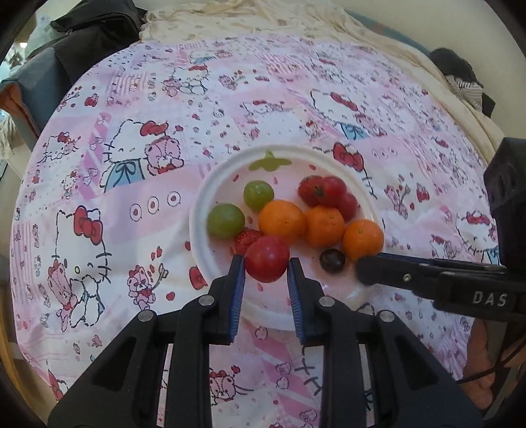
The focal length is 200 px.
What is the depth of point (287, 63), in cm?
36.9
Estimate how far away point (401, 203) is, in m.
0.23
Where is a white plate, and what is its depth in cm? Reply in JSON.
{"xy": [203, 204], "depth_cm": 18.4}
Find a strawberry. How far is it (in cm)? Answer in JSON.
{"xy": [244, 238], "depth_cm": 16.9}
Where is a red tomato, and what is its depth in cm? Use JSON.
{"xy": [267, 258], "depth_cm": 11.4}
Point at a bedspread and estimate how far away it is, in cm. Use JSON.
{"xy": [164, 99], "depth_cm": 26.5}
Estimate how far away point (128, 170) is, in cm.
18.4
